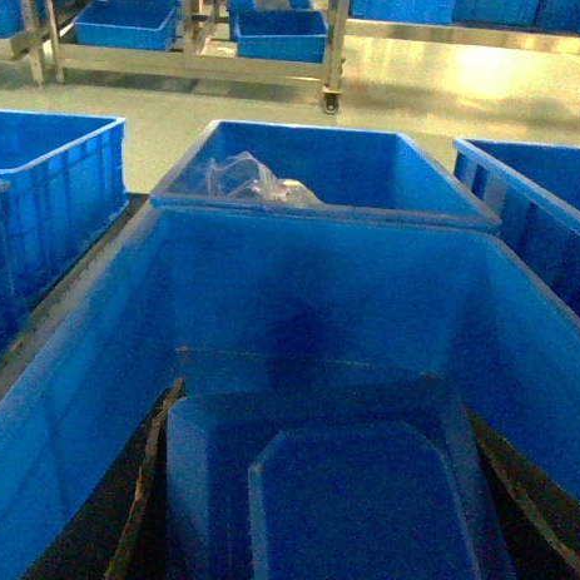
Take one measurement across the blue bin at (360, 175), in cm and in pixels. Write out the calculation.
Physical size ≈ 34.3 cm
Endpoints: (181, 159), (461, 184)
Size in the image = √((461 - 181)² + (184 - 159)²) = 281 px
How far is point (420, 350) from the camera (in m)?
0.510
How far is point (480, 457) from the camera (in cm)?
7.4
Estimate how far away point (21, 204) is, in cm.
57.2
